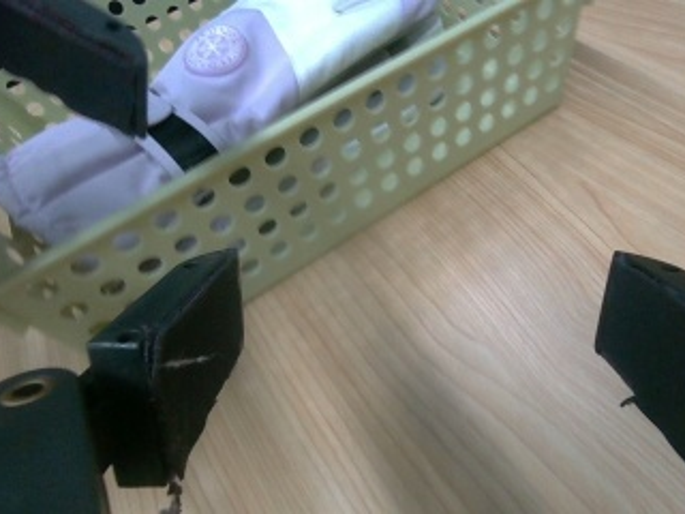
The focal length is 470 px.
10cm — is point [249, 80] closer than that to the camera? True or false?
false
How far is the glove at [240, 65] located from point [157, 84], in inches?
approx. 1.5in
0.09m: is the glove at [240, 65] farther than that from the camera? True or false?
true
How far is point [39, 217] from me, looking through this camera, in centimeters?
approx. 19.0cm
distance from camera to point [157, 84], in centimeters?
approx. 22.0cm
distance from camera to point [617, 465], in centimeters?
approx. 15.1cm
